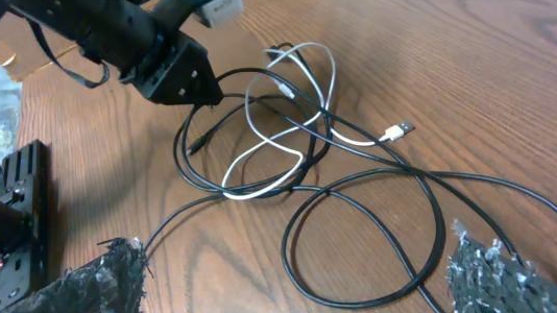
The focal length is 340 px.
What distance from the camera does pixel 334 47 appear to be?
49.0cm

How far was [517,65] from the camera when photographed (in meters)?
0.36

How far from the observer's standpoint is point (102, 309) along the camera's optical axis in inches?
3.30

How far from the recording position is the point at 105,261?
0.282ft

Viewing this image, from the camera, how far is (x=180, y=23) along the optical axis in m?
0.30

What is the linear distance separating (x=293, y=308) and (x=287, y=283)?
0.071 ft

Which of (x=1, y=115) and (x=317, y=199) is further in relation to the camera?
(x=1, y=115)

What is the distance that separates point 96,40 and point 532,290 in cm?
29.8

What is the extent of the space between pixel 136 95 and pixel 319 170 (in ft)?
1.25

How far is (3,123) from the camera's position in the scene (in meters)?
0.86

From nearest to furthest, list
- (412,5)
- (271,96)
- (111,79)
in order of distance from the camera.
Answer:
1. (271,96)
2. (412,5)
3. (111,79)

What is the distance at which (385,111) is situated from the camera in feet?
1.25

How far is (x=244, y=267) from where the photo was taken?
31.5cm

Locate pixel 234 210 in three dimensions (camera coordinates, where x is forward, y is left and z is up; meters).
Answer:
(0.360, 0.046, -0.056)

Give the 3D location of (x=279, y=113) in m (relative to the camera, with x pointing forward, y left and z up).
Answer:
(0.433, -0.001, 0.055)

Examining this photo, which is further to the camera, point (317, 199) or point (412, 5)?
point (412, 5)

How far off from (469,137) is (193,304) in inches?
11.99

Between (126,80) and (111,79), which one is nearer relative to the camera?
(126,80)

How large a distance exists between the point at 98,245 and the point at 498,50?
514mm

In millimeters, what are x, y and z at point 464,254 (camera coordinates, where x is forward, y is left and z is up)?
(95, -53, -28)

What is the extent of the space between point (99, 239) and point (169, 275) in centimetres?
11.9

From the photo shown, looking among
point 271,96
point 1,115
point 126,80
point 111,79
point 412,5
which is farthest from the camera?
point 1,115

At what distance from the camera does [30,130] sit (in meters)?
0.62
